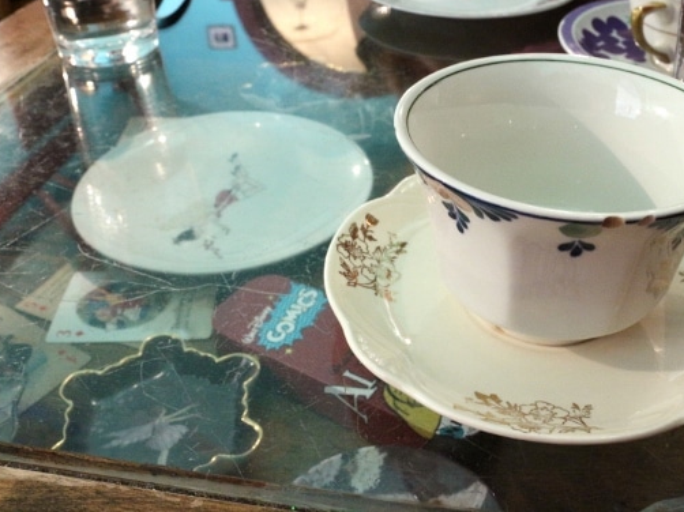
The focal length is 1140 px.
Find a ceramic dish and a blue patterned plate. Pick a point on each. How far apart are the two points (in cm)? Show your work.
Ceramic dish: pixel (549, 377), depth: about 35.8 cm
Blue patterned plate: pixel (601, 32), depth: about 59.3 cm
Difference in the image plane: about 16.3 cm
Depth difference = 59.3 - 35.8 = 23.5 cm
Total distance = sqrt(difference in the image plane^2 + depth difference^2) = sqrt(16.3^2 + 23.5^2) = 28.6 cm
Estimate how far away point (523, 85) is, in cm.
40.8
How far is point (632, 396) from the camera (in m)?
0.349
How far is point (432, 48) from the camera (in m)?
0.612
